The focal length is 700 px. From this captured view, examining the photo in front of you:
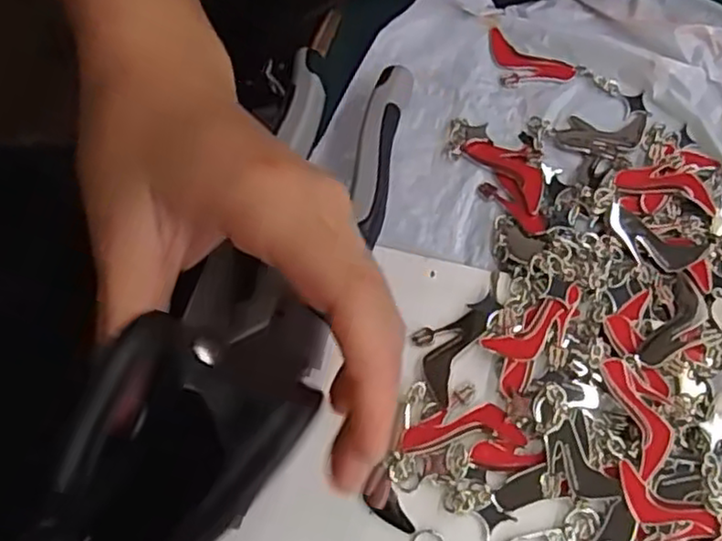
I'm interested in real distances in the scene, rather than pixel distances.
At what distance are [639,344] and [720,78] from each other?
14.9 centimetres

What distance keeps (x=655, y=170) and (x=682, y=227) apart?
2.9 cm

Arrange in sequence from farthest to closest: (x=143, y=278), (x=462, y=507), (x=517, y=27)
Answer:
(x=517, y=27), (x=462, y=507), (x=143, y=278)

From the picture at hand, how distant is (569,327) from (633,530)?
0.080 m

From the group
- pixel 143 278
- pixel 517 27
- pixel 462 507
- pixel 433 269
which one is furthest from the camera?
pixel 517 27

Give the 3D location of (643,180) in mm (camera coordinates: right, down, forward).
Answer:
(127, -41, 293)

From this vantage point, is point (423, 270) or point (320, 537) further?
point (423, 270)

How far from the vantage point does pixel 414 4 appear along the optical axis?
1.077 feet

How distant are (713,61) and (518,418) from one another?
0.667 ft

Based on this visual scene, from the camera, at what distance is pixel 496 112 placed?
32.1 centimetres

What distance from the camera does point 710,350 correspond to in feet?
0.850

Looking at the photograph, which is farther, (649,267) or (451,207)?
(451,207)

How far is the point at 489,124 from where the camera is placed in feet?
1.049

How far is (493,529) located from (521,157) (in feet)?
0.522

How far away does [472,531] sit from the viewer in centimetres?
25.2

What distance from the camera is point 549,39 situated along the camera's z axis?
326 millimetres

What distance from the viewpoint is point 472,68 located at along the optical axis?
12.97 inches

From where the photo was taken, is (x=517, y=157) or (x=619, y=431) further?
(x=517, y=157)

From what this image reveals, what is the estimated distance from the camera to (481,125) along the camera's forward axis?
1.047 feet

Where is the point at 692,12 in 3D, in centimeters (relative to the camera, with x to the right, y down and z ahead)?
(16.5, -12.9, 32.1)

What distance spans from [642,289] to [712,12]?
15.5 centimetres

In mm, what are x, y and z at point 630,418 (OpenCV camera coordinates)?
(104, 57, 252)

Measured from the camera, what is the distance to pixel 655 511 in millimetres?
240
